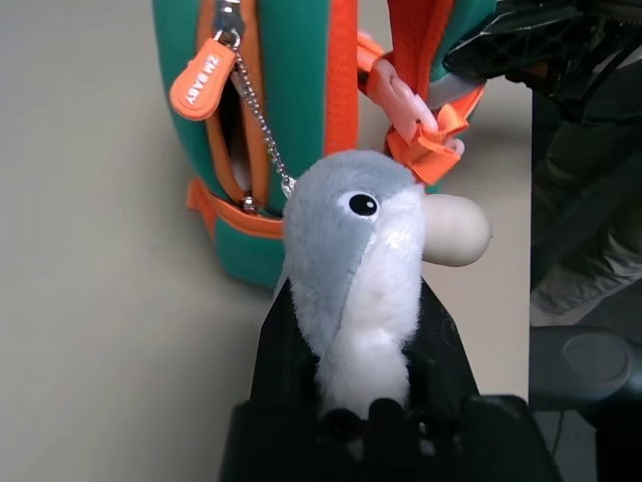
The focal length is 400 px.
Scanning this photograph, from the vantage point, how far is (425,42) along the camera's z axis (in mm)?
179

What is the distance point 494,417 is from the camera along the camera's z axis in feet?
0.200

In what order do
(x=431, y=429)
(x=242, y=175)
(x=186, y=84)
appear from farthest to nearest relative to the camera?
1. (x=242, y=175)
2. (x=186, y=84)
3. (x=431, y=429)

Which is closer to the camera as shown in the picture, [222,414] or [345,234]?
[345,234]

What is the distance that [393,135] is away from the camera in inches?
8.33

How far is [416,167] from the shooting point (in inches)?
8.12

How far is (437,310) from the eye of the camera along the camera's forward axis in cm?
8.8

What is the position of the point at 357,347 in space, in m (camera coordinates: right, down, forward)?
(0.007, 0.020, 0.077)

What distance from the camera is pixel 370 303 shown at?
7.9cm

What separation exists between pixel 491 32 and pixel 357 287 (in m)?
0.168

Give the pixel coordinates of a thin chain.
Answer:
[263, 119]

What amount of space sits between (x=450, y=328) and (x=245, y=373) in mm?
199

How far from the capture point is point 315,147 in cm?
16.3

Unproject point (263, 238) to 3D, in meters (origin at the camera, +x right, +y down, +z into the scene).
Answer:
(-0.031, -0.003, 0.204)

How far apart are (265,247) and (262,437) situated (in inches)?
6.00

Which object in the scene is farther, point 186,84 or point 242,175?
point 242,175

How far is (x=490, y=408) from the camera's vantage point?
6.3 centimetres

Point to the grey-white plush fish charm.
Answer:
[351,251]
